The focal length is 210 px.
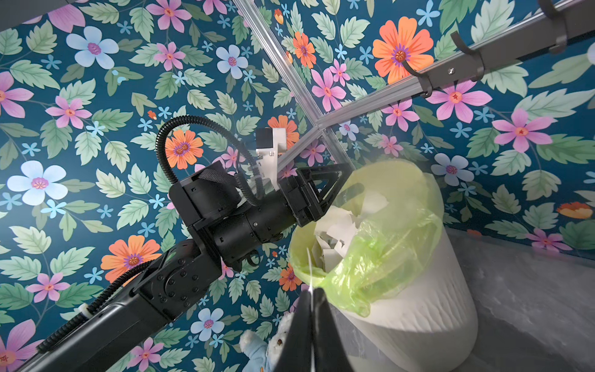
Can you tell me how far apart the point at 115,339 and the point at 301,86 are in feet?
2.147

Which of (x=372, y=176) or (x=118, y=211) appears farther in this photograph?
(x=118, y=211)

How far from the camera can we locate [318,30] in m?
0.488

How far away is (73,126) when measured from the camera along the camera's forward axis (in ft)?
1.522

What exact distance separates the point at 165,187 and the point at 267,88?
0.398m

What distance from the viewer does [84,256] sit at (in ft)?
1.557

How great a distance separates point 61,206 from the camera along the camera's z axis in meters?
0.457

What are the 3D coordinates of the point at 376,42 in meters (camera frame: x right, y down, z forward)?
(0.136, -0.254, 0.410)

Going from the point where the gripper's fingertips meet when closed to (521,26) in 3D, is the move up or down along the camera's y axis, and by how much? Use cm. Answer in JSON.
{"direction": "up", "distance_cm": 22.4}

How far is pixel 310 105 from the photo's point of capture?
68.7 cm

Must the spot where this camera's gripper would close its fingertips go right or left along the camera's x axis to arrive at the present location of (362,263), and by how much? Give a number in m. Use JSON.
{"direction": "right", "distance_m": 0.064}

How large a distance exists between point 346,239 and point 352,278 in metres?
0.134

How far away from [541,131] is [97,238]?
88.7cm

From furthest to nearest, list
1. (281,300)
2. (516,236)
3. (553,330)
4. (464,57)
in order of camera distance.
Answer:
1. (281,300)
2. (516,236)
3. (553,330)
4. (464,57)

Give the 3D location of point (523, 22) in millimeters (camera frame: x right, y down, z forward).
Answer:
(260, -178, 248)

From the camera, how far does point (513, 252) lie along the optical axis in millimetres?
443

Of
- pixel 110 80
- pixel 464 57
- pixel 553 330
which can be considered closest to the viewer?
pixel 464 57

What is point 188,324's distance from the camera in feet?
1.933

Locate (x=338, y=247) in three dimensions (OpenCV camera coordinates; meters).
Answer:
(0.056, 0.111, 0.373)

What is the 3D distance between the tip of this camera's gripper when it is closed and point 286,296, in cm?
70.4

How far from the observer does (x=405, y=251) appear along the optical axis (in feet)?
0.801

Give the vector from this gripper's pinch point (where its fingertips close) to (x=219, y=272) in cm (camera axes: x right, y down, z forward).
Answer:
(-10.7, 5.2, 15.7)

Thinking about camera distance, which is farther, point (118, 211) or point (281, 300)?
point (281, 300)

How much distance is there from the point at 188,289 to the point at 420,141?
20.16 inches

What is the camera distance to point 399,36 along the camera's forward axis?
1.226 feet

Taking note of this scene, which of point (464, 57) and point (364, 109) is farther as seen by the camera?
point (364, 109)

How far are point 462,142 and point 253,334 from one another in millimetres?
661
